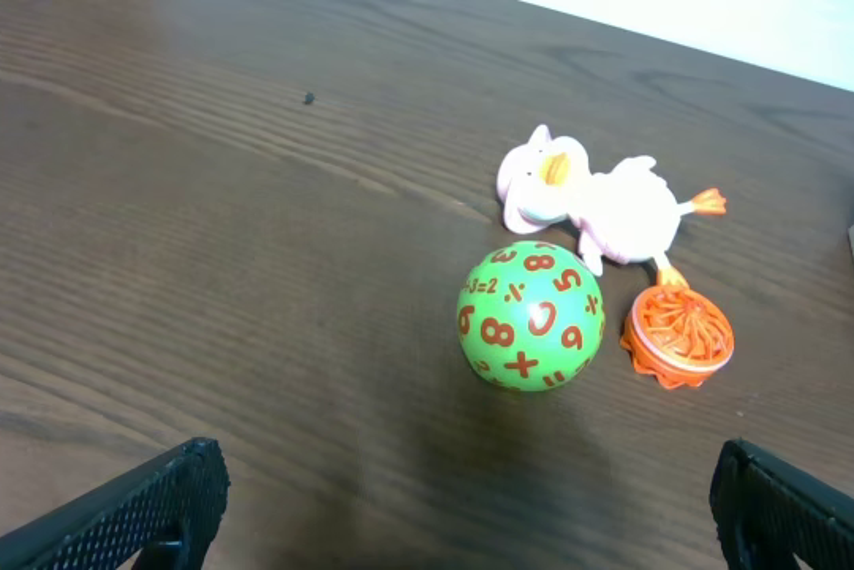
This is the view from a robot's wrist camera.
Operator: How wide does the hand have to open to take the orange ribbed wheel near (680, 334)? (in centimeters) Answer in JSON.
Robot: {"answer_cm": 5.0}
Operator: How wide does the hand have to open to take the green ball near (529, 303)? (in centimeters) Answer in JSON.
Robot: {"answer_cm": 6.0}
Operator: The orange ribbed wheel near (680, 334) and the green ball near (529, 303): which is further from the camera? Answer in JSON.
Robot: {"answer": "orange ribbed wheel"}
